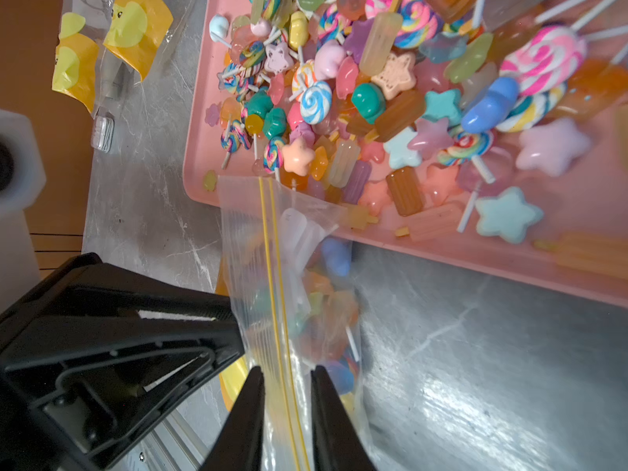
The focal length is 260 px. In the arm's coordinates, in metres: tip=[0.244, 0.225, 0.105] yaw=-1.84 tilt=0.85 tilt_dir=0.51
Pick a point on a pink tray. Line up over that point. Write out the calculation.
Pink tray: pixel (599, 200)
Where the gripper would land: (382, 328)
Offset right in the picture ≈ 0.095 m
Offset up in the picture ≈ 0.065 m
Picture right, in the arm's axes = (cos(yaw), sin(yaw)) = (cos(-1.84), sin(-1.84)) = (-0.266, -0.964)
Picture up, in the arm's axes = (-sin(yaw), cos(yaw)) = (0.964, -0.266)
Move = offset right × picture right + offset up × picture up = 0.095 × (-0.266, -0.964) + 0.065 × (0.964, -0.266) = (0.037, -0.109) m
Goal = tip + move = (0.244, 0.225) + (0.037, -0.109) = (0.281, 0.116) m
Length of the move = √(0.037² + (-0.109)²) = 0.115 m
Lined up already (within 0.02 m)? 0.115 ≥ 0.02, so no
